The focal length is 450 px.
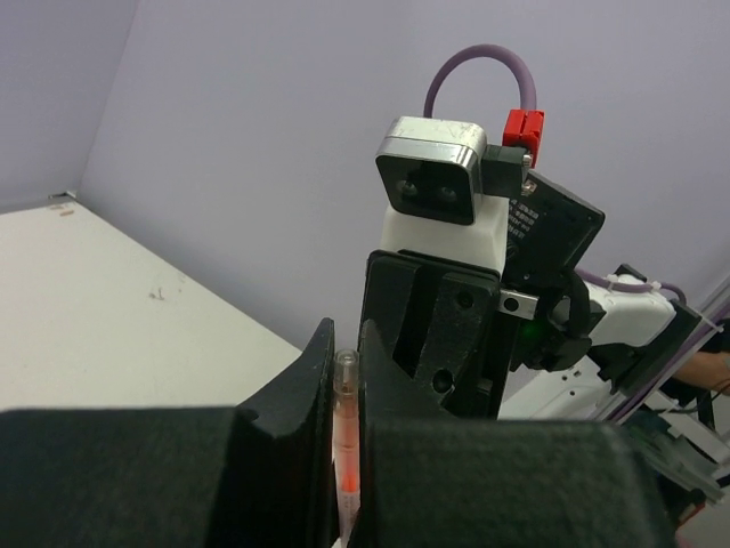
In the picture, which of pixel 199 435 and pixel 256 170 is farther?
pixel 256 170

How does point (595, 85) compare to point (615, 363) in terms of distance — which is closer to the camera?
point (615, 363)

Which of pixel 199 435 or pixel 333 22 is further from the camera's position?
pixel 333 22

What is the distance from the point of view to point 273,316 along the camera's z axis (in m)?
0.843

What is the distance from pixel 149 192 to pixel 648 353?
0.828 meters

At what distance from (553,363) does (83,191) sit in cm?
90.7

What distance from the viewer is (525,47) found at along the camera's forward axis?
629 mm

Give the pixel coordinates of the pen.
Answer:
(346, 445)

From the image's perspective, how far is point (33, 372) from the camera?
19.44 inches

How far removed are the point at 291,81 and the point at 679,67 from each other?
0.561 m

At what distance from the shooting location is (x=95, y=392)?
51.5 cm

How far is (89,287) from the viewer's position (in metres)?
0.647

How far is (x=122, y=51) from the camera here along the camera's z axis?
29.71 inches

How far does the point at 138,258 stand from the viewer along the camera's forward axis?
0.769 meters

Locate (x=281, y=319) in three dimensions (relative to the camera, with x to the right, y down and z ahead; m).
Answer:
(-0.171, 0.079, 0.841)

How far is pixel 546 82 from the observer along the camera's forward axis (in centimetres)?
63.6

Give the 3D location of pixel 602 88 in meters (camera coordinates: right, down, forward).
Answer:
(0.326, -0.267, 0.622)

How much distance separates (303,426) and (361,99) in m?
0.697
